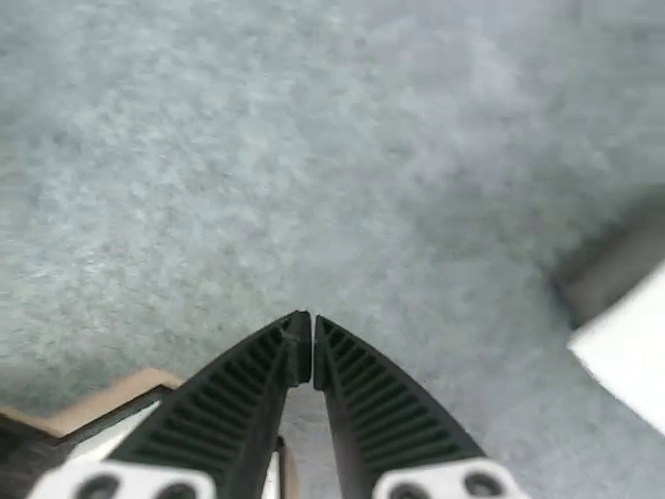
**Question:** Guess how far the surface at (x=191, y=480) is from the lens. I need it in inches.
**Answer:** 2.9in

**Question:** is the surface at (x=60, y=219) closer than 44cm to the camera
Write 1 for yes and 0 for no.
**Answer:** 1

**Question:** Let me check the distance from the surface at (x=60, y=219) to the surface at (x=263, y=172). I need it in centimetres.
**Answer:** 8.9cm

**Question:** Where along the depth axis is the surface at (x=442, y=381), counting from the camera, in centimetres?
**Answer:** 23.6cm

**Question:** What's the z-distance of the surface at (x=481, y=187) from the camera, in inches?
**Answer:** 8.3in

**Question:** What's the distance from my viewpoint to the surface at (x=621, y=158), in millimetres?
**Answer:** 211mm

